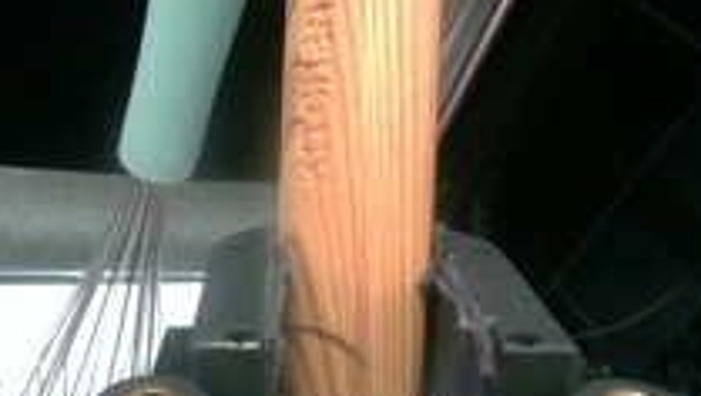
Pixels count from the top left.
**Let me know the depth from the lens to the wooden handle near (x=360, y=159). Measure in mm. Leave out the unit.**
95

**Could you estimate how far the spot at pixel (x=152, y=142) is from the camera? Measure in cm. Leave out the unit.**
18.8

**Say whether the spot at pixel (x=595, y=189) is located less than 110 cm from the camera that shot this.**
No

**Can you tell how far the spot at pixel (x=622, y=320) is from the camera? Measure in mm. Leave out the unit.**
1554

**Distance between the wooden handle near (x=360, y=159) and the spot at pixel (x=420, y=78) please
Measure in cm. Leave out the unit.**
1.4

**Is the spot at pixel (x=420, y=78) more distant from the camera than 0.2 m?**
No

